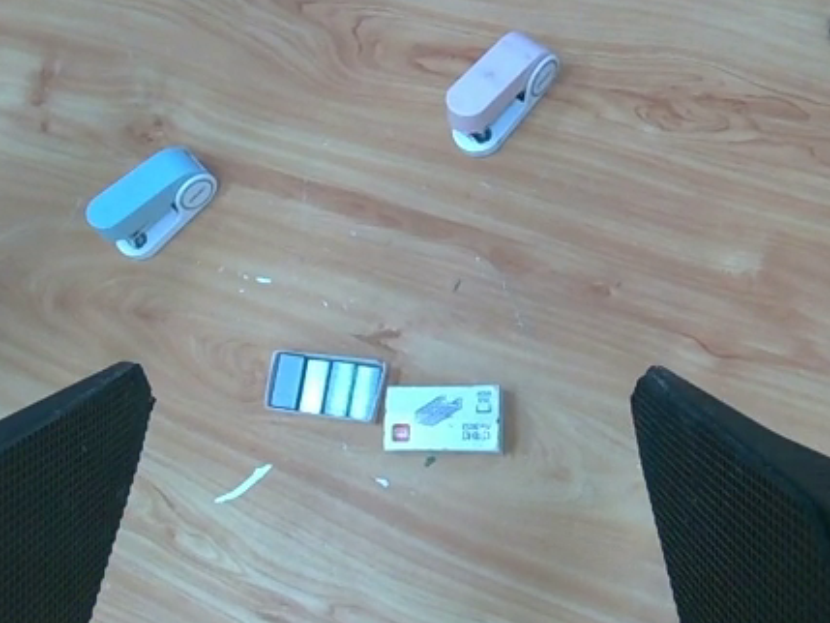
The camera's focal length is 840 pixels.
The width across the small stapler at (157, 198) works out to 4.1cm.
At its longest, the small stapler at (157, 198) measures roughly 6.2cm.
Seen from the camera, the small stapler at (157, 198) lies at a depth of 44.1cm.
